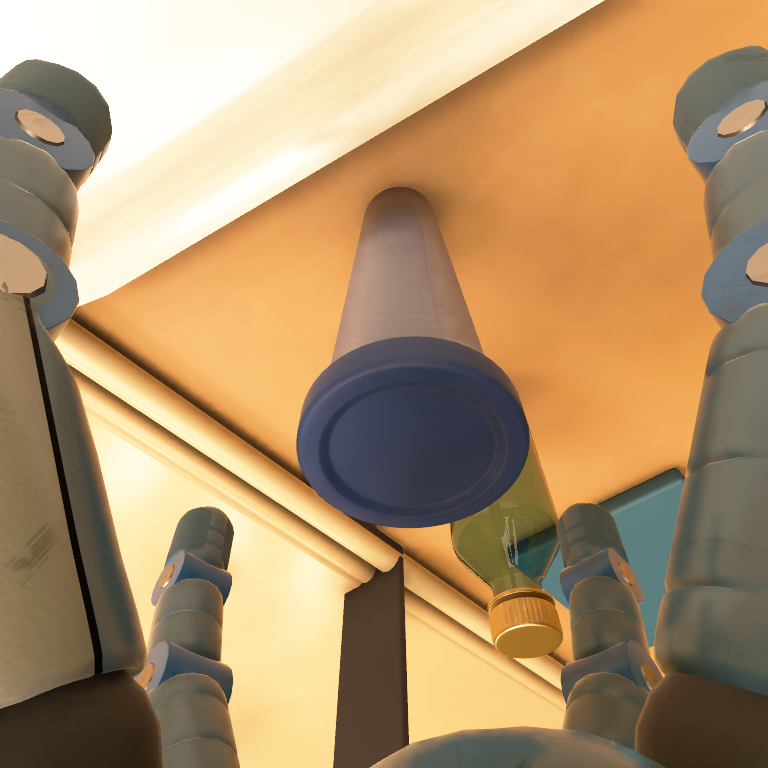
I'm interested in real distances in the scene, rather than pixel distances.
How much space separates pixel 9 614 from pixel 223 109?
0.643 ft

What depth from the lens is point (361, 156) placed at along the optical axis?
0.21m

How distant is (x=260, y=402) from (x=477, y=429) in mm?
194

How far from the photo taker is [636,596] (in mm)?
146

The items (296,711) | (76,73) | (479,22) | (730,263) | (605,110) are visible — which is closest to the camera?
(730,263)

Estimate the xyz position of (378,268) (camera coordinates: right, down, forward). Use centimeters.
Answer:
(-0.2, -3.2, 15.1)

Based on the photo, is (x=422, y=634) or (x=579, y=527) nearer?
(x=579, y=527)

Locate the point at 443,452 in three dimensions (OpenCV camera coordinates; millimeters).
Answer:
(13, 15, 117)

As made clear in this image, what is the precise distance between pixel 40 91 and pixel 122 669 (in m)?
0.09

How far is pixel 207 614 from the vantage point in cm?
13.8

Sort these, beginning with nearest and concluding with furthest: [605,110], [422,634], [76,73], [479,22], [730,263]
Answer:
[730,263] → [76,73] → [479,22] → [605,110] → [422,634]

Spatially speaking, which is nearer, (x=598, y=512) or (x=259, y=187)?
(x=598, y=512)

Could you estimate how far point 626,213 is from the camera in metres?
0.23

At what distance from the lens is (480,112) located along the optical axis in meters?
0.20

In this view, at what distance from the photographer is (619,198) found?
0.22 metres

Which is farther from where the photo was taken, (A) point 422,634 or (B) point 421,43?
(A) point 422,634

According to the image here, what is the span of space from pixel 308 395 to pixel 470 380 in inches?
1.35

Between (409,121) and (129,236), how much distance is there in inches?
4.48

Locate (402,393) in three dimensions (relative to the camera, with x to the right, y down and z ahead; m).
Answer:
(0.004, 0.002, 0.107)

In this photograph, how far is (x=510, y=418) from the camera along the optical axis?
0.11 m

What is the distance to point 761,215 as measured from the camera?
0.07 metres

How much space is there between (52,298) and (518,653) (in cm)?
18.4

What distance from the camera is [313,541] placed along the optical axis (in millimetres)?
332
